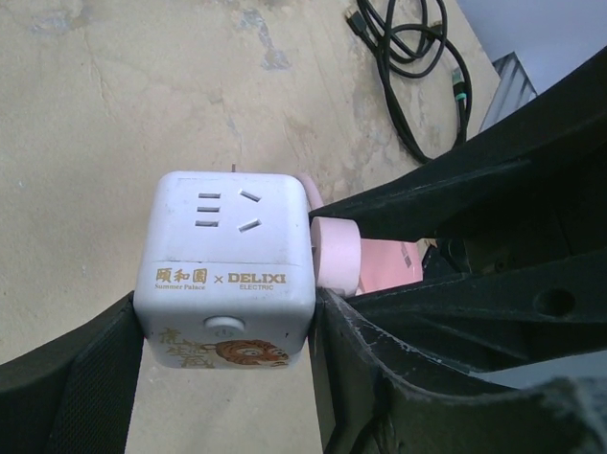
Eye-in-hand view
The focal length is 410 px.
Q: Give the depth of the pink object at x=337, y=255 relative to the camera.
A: 14.9 centimetres
